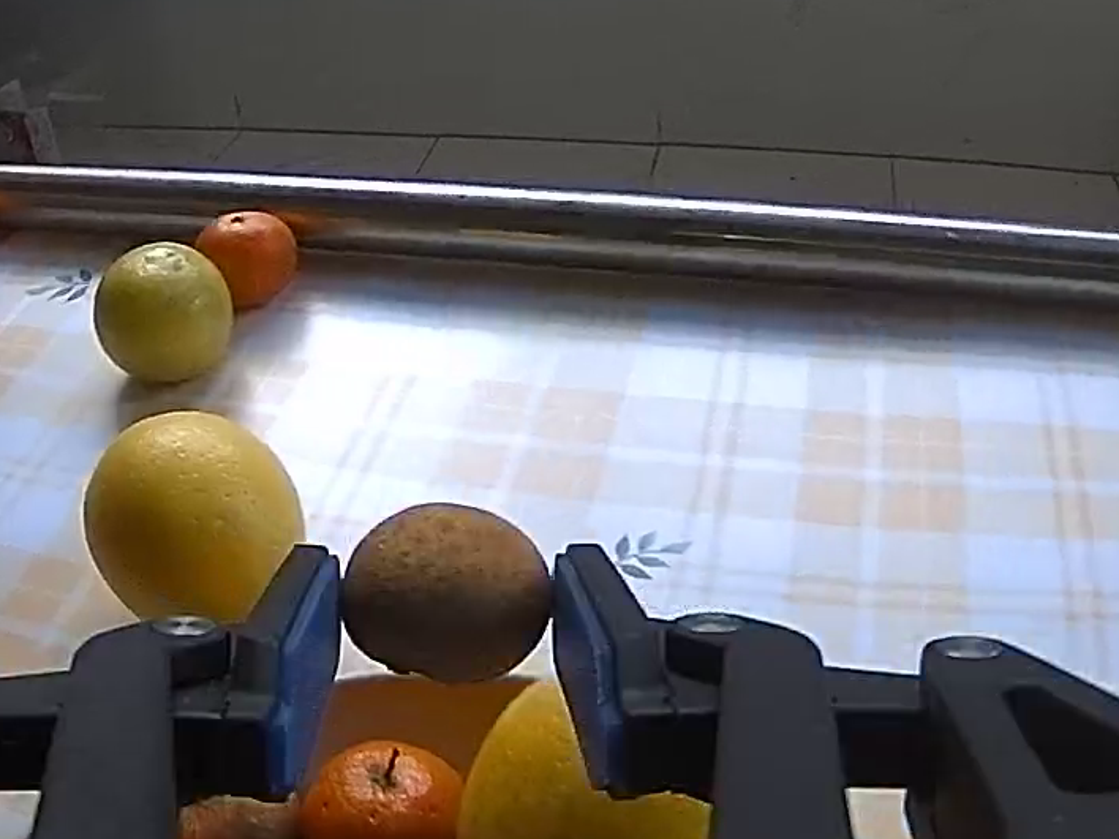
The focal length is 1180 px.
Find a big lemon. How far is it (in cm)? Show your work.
Location: (195, 512)
Edges: (127, 604), (244, 432)
Span in the image = sqrt((244 - 127)**2 + (604 - 432)**2) = 208 px
Actual span ~ 5.3 cm
Depth = focal length * actual span / span in the image = 1180 * 5.3 / 208 = 30.1 cm
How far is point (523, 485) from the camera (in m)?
0.338
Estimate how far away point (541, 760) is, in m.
0.196
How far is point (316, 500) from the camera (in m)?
0.343
